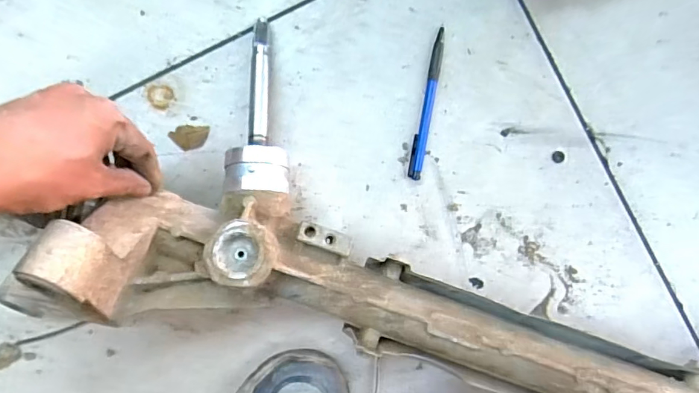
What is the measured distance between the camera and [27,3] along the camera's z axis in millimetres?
436

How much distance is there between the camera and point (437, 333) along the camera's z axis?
1.116ft

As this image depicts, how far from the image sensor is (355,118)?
42.8 centimetres

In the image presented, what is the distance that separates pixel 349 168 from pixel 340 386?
189 mm

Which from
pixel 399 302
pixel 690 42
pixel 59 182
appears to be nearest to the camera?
pixel 59 182

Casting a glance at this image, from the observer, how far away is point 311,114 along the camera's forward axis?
0.429 metres

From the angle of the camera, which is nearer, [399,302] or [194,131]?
[399,302]

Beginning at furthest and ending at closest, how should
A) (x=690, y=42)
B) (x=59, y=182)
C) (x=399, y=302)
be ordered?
(x=690, y=42) > (x=399, y=302) > (x=59, y=182)

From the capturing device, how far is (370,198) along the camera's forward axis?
42.6 centimetres

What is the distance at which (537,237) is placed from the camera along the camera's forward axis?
41.9 cm

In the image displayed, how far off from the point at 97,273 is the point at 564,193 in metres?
0.373

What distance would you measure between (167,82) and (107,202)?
5.56 inches

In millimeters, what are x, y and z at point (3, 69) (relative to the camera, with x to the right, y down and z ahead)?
(-319, -117, 433)

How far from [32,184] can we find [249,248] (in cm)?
13.3

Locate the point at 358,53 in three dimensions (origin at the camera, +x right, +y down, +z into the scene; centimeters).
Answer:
(0.8, -13.0, 42.8)

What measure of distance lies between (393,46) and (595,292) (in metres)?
0.283

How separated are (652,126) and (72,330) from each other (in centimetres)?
55.4

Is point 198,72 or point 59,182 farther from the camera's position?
point 198,72

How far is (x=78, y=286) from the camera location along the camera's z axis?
0.272m

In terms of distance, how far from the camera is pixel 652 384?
0.344m

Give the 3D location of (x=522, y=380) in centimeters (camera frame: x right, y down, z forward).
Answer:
(12.8, 13.6, 34.7)

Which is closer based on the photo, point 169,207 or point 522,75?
point 169,207

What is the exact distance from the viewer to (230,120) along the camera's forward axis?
1.408ft
